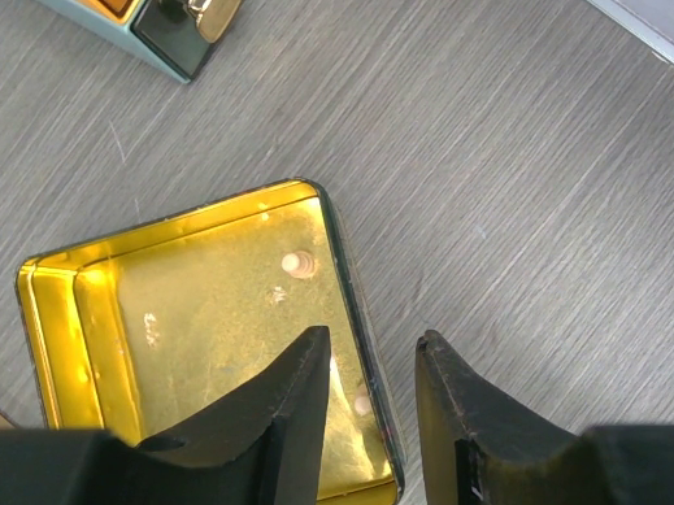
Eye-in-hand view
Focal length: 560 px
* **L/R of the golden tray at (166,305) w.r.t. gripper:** Left.
